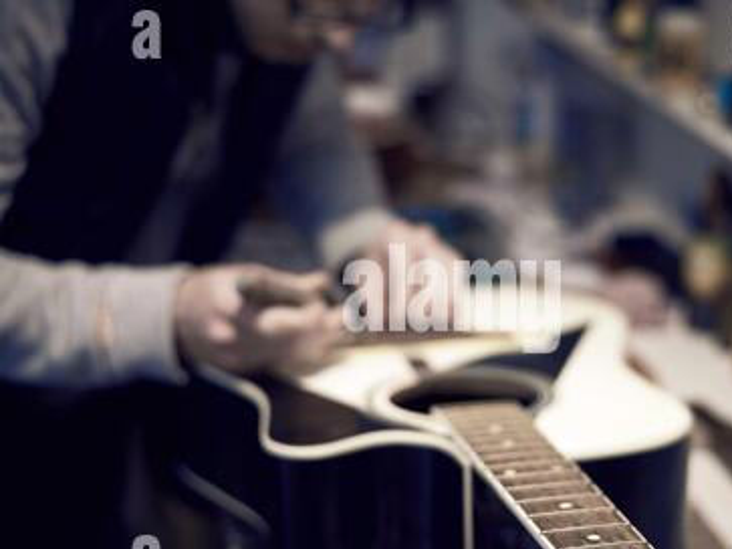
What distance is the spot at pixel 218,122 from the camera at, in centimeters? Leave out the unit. 131
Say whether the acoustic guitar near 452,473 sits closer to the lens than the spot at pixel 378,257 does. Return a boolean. true
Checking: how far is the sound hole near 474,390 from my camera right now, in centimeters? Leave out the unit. 121
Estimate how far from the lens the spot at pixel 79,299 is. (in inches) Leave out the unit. 45
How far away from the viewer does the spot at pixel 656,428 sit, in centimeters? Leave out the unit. 112
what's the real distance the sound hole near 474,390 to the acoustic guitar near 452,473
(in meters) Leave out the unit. 0.12
